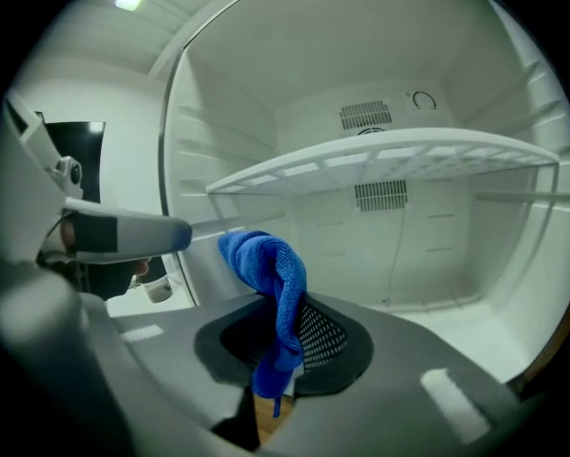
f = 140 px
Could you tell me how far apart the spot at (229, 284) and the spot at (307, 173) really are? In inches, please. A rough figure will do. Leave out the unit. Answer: 5
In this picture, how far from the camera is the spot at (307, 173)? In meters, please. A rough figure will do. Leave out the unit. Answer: 0.11
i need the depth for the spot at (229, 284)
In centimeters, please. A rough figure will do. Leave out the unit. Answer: 14
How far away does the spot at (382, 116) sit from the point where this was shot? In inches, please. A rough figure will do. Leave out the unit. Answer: 6
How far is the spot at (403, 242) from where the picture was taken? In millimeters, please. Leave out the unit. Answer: 193
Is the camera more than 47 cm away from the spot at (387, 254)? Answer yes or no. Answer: no
